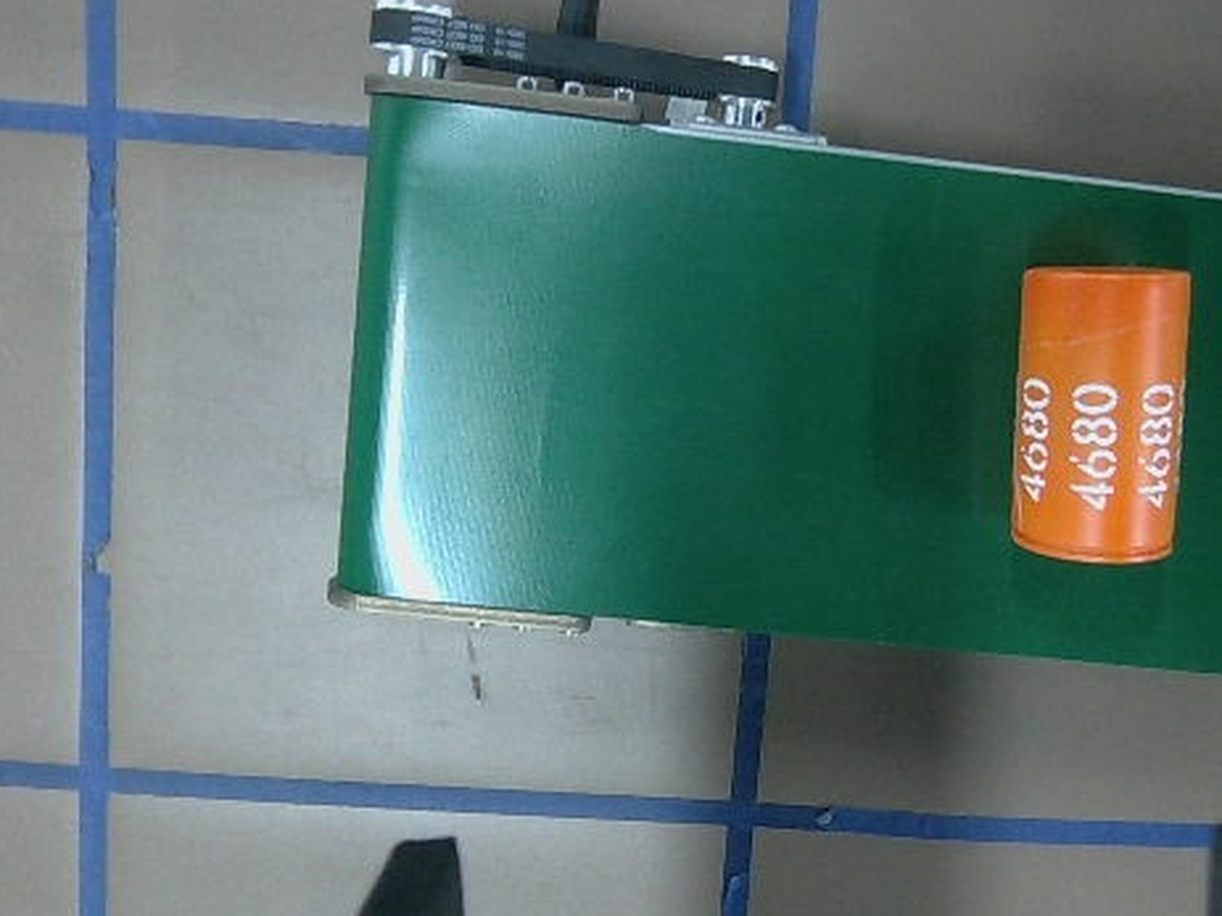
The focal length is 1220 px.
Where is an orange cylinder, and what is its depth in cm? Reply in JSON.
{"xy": [1101, 360], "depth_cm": 32.2}
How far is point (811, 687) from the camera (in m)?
0.458
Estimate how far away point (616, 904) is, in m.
0.468
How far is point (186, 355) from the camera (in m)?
0.432
